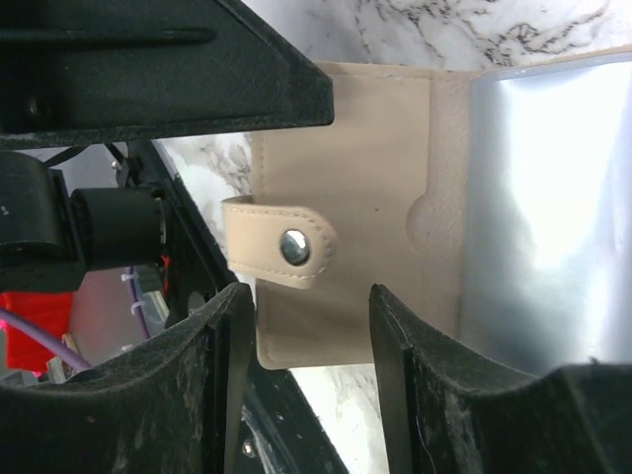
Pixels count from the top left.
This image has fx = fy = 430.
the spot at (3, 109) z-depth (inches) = 3.8
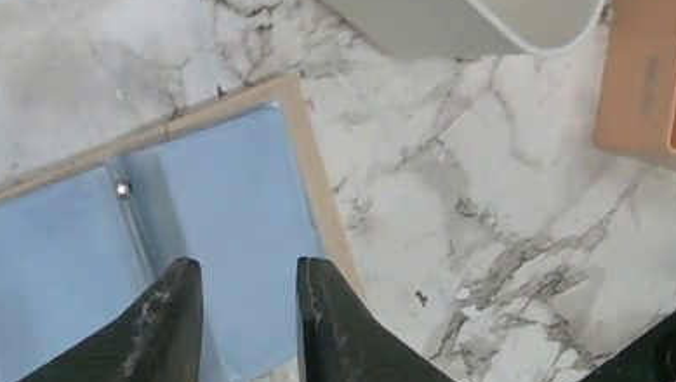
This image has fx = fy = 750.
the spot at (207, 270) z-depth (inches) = 10.5
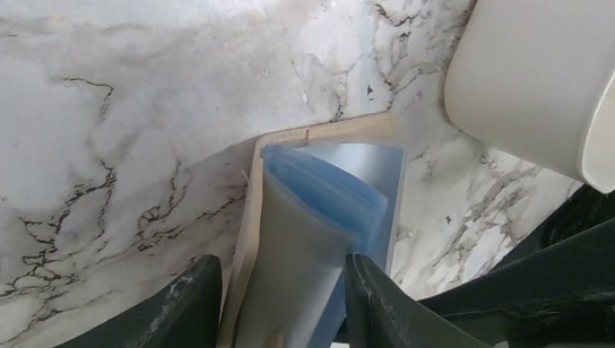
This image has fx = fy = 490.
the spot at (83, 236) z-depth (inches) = 6.2
